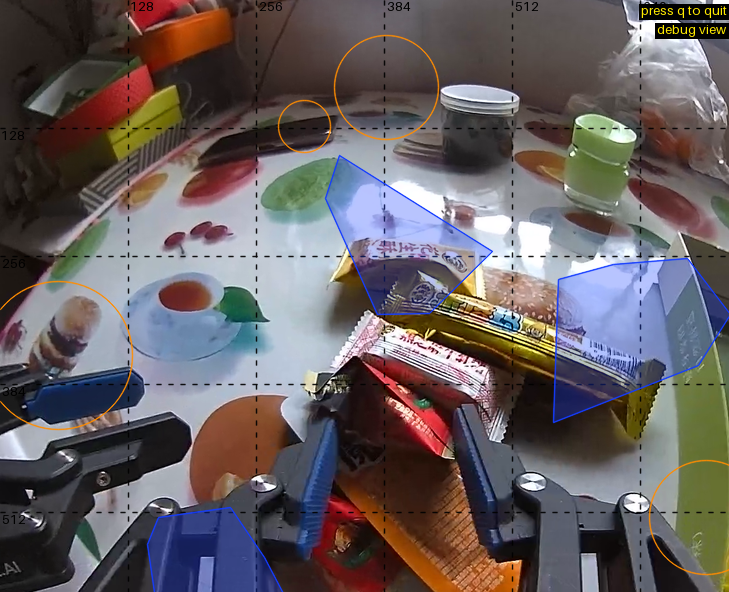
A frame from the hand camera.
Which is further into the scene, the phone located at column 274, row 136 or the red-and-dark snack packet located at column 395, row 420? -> the phone
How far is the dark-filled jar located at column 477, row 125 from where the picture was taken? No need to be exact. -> about 26 centimetres
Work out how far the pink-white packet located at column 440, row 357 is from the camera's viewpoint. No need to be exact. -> about 13 centimetres
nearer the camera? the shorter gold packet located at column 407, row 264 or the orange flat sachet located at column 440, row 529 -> the orange flat sachet
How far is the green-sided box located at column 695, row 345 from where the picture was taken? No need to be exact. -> about 11 centimetres
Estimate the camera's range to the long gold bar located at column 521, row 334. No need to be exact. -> about 13 centimetres
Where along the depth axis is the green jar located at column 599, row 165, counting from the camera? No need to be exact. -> about 20 centimetres
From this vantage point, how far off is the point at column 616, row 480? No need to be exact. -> about 10 centimetres
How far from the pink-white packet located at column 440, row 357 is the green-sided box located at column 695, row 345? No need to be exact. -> about 12 centimetres
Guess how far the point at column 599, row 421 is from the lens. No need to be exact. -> about 12 centimetres
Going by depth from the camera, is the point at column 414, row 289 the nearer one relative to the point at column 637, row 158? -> yes
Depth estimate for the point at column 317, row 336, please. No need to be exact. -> about 17 centimetres
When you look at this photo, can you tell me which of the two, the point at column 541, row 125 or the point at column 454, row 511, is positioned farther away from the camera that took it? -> the point at column 541, row 125
